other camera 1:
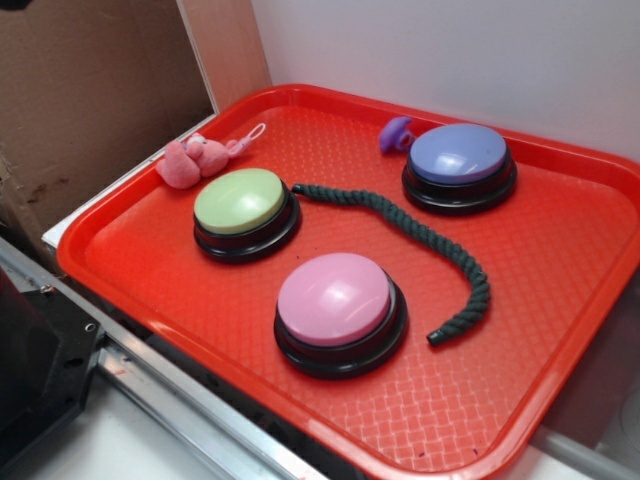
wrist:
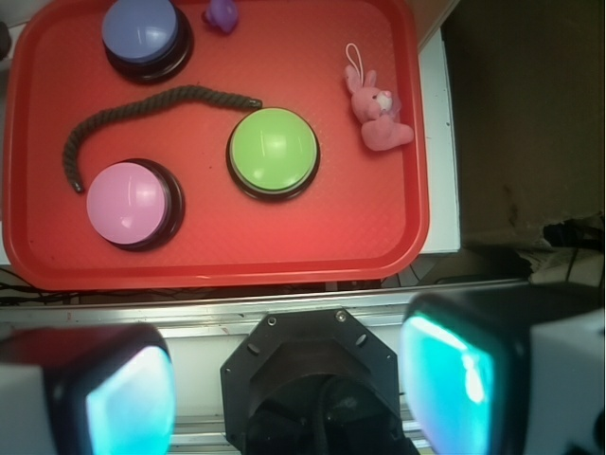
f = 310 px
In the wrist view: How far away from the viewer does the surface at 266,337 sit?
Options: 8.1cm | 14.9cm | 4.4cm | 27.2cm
27.2cm
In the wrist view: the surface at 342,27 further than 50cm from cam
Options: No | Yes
No
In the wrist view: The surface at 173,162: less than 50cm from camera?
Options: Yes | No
Yes
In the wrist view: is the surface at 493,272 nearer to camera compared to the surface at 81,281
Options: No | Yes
No
